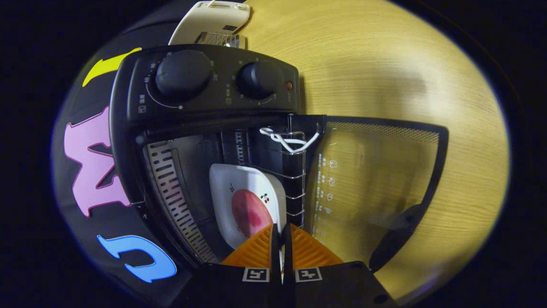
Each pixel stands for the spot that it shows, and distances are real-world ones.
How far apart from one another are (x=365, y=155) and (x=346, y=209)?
75mm

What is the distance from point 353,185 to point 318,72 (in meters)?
0.155

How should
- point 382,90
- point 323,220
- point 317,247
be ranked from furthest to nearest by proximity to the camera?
point 323,220, point 382,90, point 317,247

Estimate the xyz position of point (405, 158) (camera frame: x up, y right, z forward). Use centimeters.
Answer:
(-0.3, 12.7, 10.9)

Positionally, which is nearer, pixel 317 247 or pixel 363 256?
pixel 317 247

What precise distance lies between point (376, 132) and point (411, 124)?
0.042m

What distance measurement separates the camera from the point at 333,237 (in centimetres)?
16.9

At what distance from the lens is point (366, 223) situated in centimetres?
13.6

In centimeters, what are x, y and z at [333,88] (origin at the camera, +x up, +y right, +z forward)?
(8.3, 6.4, 14.6)

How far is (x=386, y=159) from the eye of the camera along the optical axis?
122mm

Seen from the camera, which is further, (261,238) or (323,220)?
(323,220)

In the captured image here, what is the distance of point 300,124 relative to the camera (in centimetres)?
15.6

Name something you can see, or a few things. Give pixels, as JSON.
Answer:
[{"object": "open toaster oven", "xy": [202, 100]}]

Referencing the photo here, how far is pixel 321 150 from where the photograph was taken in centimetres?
16.3

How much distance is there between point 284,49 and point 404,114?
0.623 feet

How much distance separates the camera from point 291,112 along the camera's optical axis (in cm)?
15.6

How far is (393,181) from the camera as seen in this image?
11.6 centimetres

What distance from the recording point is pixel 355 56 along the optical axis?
125 mm
